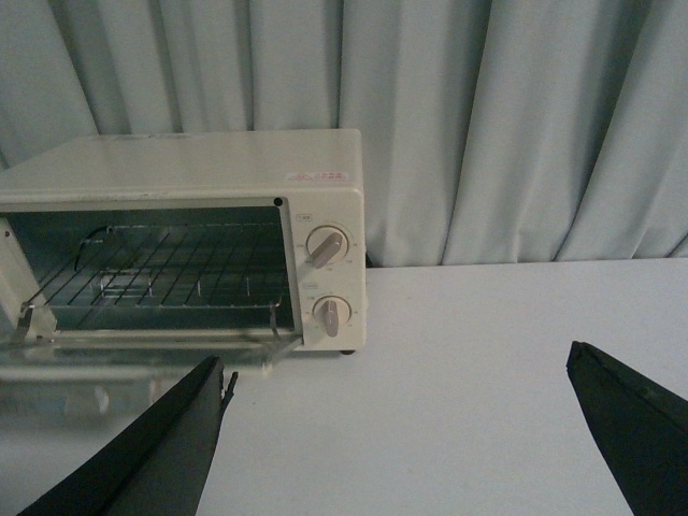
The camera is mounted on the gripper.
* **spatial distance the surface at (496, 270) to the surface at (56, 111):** 595 millimetres.
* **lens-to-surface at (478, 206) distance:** 556 millimetres.
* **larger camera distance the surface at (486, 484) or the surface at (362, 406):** The surface at (362, 406).
